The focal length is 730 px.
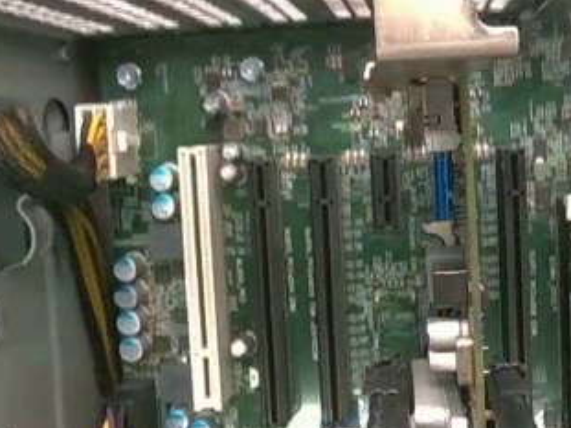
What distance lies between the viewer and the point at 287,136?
0.798 ft

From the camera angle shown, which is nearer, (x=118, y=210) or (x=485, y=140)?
(x=485, y=140)

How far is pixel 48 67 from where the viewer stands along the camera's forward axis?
0.235 metres

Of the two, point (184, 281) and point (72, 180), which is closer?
point (72, 180)

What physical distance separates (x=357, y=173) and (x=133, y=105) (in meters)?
0.078

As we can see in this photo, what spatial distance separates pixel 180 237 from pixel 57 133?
2.01 inches

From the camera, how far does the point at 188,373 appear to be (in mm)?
255

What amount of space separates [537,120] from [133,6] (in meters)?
0.128

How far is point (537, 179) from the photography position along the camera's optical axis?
228 mm

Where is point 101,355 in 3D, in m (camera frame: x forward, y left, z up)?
(0.256, 0.060, -0.047)

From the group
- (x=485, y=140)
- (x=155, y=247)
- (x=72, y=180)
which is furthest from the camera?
(x=155, y=247)

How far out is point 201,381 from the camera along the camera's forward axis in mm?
245

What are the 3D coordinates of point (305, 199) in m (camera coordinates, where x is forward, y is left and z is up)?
(0.245, -0.007, 0.005)

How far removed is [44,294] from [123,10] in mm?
89

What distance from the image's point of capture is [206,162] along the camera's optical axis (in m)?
0.235

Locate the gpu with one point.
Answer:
(441, 252)

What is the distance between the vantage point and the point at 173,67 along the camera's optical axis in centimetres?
24.8

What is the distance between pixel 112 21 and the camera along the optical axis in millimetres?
219
